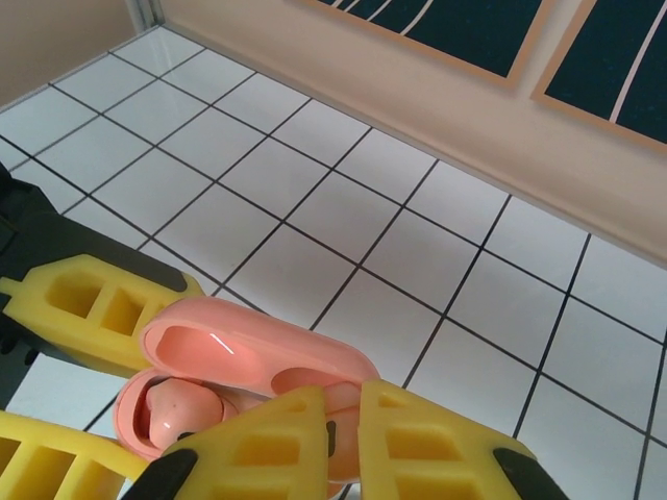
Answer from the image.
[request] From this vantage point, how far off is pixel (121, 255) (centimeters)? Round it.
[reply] 10 cm
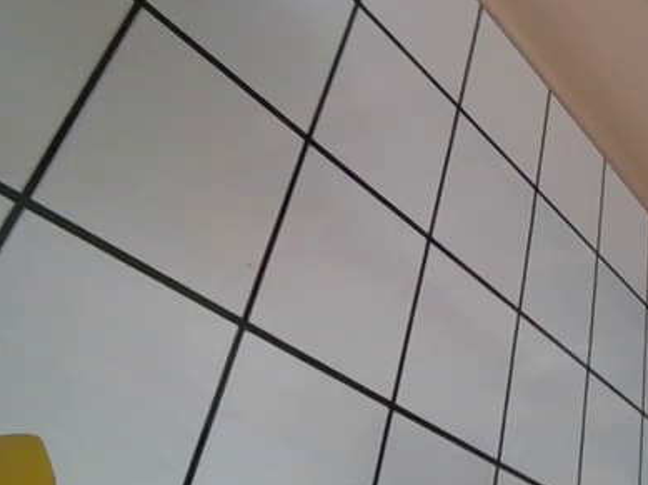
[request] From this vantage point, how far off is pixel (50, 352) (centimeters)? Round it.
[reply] 23 cm
